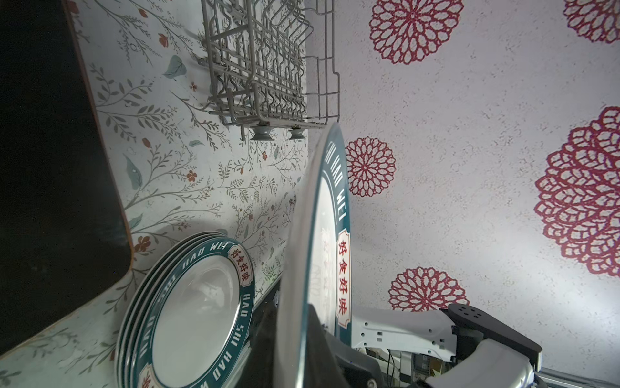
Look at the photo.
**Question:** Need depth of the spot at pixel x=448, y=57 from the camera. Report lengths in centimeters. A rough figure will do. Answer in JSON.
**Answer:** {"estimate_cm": 54}

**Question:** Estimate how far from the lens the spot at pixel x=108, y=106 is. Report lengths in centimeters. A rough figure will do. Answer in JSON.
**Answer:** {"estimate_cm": 19}

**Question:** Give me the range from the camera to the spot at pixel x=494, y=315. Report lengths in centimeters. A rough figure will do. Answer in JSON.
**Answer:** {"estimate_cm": 61}

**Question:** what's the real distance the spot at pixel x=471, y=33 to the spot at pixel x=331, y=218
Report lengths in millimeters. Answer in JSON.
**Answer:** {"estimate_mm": 649}

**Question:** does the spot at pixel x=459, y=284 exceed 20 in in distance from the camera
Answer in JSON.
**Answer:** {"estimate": true}

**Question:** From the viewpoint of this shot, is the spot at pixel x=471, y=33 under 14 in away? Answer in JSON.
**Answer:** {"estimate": false}

